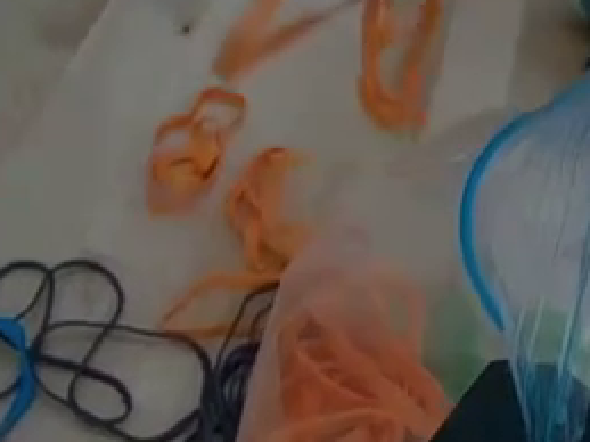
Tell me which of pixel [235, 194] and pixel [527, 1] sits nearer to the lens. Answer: Pixel [235, 194]
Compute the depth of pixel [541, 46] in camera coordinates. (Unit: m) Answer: About 0.47 metres
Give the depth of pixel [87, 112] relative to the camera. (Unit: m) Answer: About 0.37 metres
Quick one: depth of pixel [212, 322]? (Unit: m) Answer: About 0.33 metres
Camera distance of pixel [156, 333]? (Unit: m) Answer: About 0.32 metres
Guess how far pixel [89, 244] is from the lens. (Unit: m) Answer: About 0.34 metres
